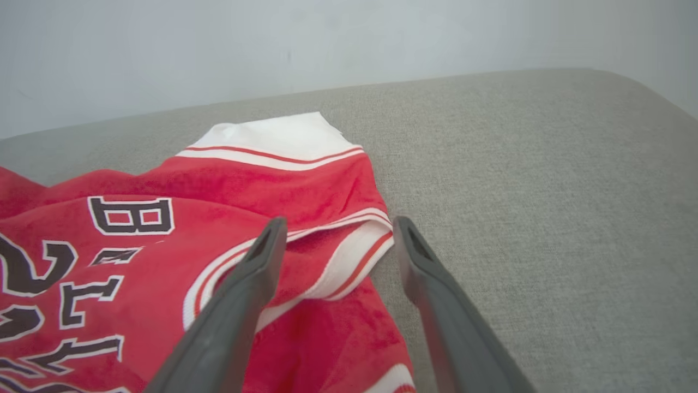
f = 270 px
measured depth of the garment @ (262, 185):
17.6cm
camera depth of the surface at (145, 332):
11.1cm
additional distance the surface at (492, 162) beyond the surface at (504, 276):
5.4cm
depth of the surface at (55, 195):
17.5cm
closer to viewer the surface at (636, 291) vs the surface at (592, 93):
The surface at (636, 291)
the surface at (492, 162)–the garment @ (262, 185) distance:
16.1cm
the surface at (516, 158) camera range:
19.1cm
